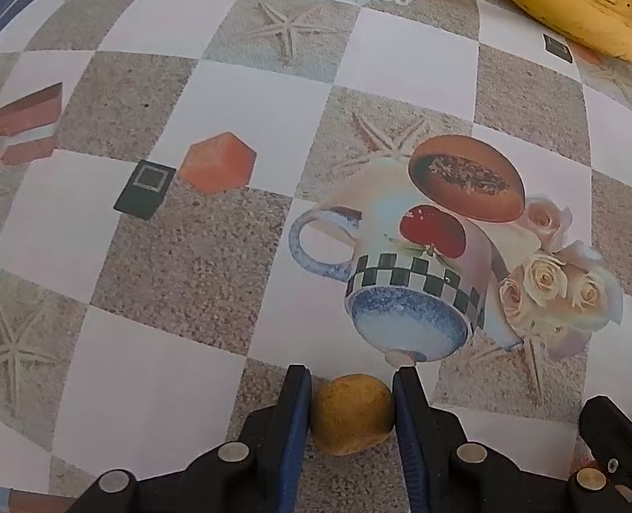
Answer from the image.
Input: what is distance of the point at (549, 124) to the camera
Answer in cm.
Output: 16.6 centimeters.
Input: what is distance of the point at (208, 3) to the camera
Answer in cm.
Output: 18.5 centimeters.
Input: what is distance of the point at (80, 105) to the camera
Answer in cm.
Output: 16.4 centimeters.
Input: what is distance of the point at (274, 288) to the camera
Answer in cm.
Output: 13.8 centimeters.
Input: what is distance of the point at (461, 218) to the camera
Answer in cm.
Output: 14.9 centimeters.
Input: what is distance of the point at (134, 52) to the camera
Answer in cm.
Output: 17.3 centimeters.
